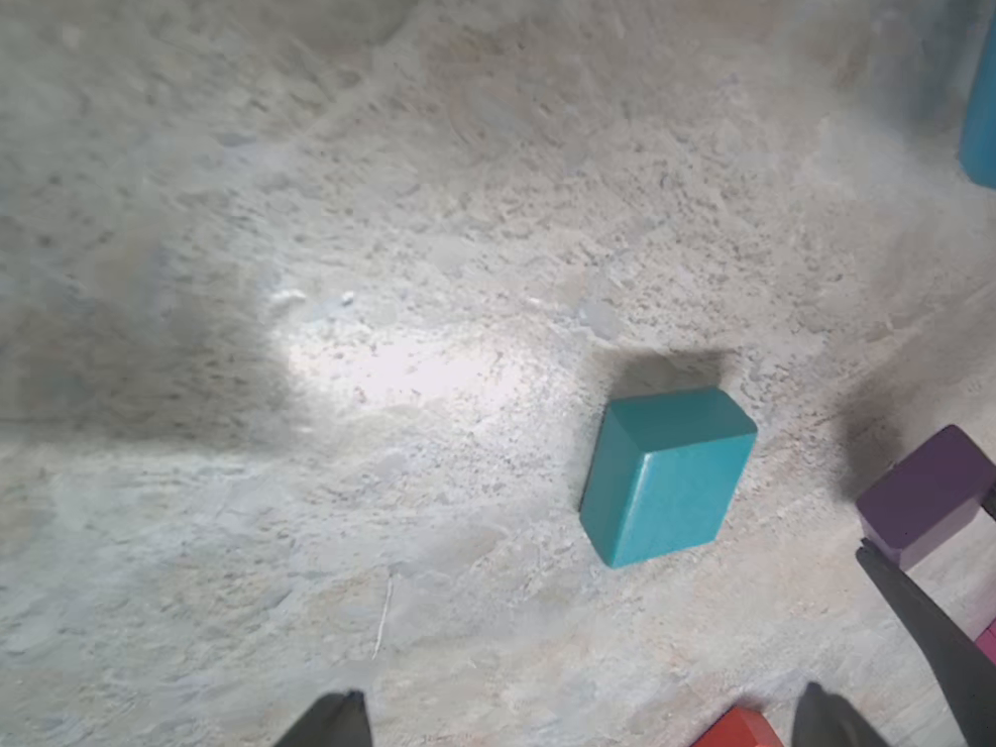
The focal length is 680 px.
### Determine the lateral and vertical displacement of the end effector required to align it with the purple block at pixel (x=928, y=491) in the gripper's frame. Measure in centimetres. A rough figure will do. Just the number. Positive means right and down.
+9, +3

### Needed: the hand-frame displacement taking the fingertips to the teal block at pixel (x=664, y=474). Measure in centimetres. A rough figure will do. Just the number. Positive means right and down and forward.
+2, -1, +4

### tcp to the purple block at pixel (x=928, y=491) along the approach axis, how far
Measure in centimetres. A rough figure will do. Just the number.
8

